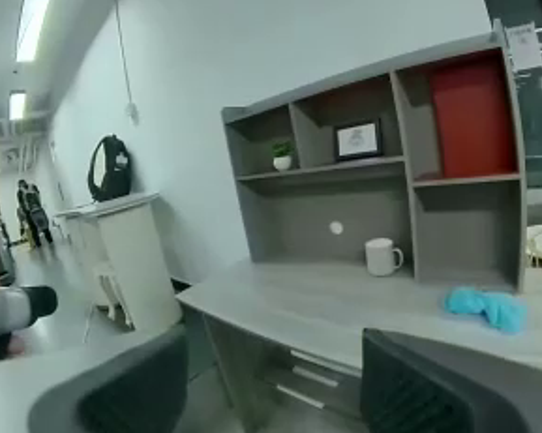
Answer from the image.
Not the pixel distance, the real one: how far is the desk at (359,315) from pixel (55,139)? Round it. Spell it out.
Five hundred fourteen centimetres
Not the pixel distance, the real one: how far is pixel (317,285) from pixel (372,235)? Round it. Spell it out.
Twenty-five centimetres
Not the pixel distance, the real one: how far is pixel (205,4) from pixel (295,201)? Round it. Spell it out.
Ninety-nine centimetres
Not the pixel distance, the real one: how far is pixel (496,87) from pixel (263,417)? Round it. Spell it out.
One hundred forty-five centimetres
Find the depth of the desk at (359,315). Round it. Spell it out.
Sixty-five centimetres
